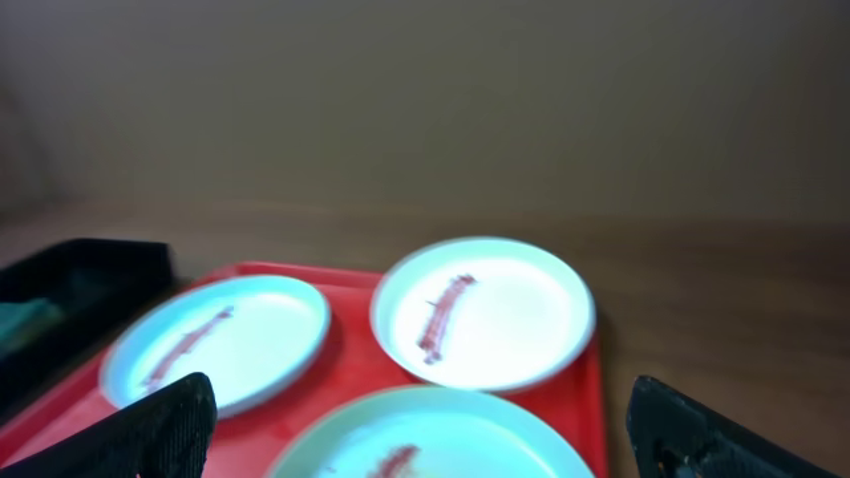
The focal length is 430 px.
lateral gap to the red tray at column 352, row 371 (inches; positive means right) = -2.2
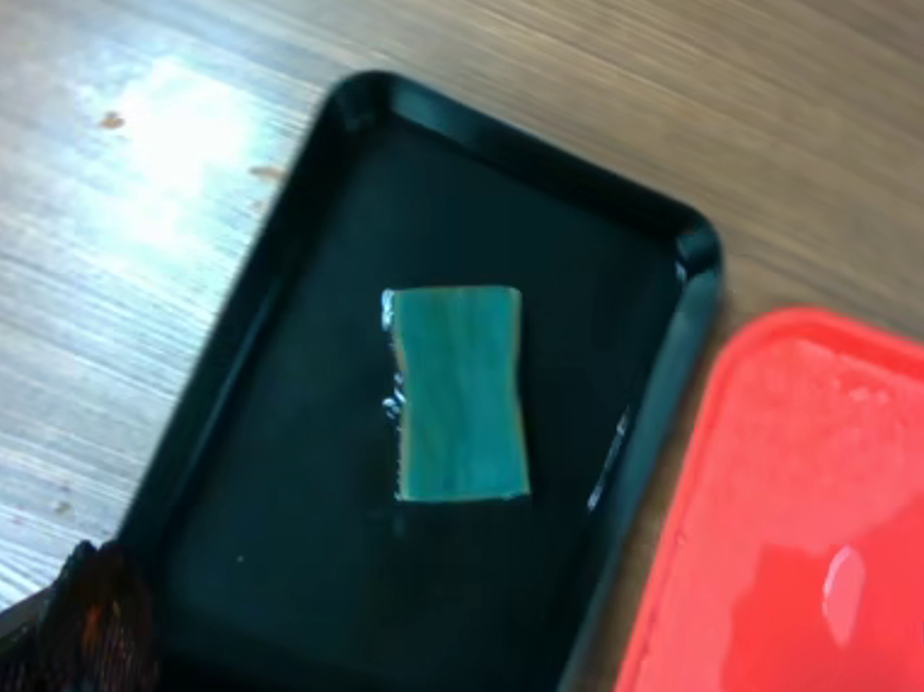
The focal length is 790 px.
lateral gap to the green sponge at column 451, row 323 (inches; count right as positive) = -1.5
